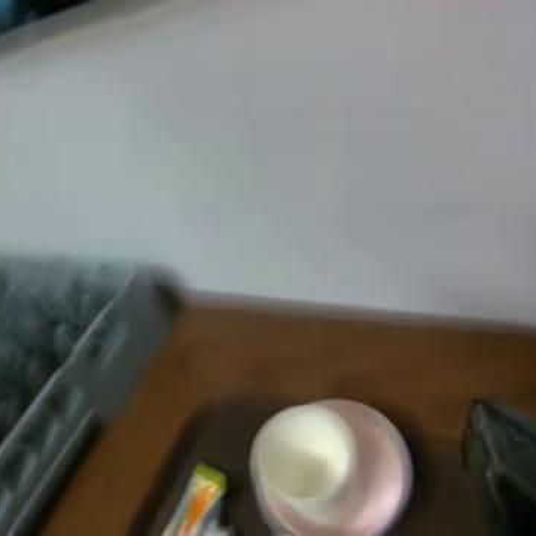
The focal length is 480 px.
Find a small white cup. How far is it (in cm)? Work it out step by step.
Pixel: (304, 445)
Endpoints: (258, 434), (349, 479)
Apparent span = √((349 − 258)² + (479 − 434)²) = 102 px
Physical span ≈ 7.8 cm
Distance = focal length × physical span ÷ apparent span = 480 × 7.8 ÷ 102 = 36.7 cm
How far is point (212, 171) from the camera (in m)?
0.506
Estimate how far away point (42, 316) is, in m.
0.651
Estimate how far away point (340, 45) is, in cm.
35.7
